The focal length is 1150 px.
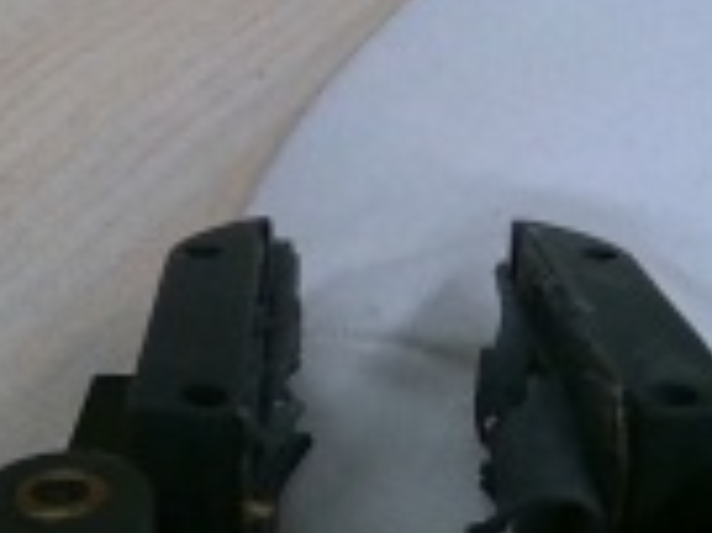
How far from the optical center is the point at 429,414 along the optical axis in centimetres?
10.3

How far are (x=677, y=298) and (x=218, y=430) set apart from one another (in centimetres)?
7.4

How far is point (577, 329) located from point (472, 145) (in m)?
0.06

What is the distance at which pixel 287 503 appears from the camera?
99 mm

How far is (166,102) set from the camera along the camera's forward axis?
136 mm

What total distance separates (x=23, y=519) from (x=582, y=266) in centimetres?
4.9

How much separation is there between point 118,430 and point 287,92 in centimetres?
6.5

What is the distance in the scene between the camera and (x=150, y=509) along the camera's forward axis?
0.224 feet

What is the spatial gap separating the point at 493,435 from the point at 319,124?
0.183 feet

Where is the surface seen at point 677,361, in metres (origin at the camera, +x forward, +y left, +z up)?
(0.080, -0.022, -0.007)

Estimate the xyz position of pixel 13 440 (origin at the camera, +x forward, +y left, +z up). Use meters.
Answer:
(0.117, 0.036, -0.018)

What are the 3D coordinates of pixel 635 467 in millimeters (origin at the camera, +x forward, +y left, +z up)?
(74, -18, -13)

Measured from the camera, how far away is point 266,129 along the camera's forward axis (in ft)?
0.45

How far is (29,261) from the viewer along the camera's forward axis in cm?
12.5

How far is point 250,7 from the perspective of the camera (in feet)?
0.47

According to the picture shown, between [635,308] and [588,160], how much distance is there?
0.05m

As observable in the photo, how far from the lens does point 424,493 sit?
10.0cm

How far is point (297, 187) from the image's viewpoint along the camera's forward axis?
131mm
